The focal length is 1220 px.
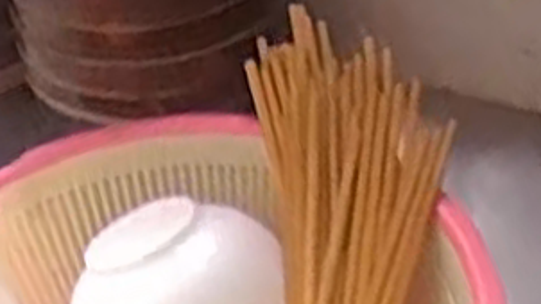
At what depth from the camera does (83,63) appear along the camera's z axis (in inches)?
31.00

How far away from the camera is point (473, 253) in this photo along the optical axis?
22.78 inches

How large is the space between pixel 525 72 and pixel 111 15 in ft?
0.959

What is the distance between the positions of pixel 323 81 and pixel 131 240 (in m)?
0.128

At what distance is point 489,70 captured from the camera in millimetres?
867

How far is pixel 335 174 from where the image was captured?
0.616m

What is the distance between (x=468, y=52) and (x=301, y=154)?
28.8 centimetres

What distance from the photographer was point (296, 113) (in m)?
0.636

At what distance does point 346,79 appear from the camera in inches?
25.30

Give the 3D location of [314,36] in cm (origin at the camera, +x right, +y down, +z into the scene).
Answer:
(2.4, -6.3, 66.7)

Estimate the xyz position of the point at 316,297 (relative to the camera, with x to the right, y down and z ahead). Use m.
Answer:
(0.022, 0.071, 0.591)

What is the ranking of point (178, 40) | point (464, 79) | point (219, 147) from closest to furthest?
point (219, 147), point (178, 40), point (464, 79)

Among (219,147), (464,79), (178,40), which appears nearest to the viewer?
(219,147)

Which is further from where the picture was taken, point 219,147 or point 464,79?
point 464,79

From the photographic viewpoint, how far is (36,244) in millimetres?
669

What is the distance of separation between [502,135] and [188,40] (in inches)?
11.46

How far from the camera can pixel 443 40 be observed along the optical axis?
34.62 inches

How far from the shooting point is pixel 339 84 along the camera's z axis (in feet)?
2.098

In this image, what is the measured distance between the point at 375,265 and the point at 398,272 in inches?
0.48

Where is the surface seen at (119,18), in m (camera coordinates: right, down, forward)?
(-0.089, -0.079, 0.750)

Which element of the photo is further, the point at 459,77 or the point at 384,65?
the point at 459,77

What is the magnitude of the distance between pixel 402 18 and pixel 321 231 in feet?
1.057
